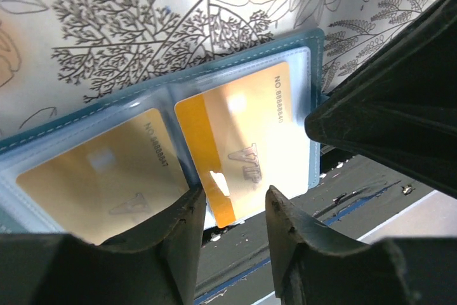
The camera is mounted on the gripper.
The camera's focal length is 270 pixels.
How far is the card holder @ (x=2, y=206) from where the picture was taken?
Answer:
11 cm
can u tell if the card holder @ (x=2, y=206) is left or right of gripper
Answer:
left
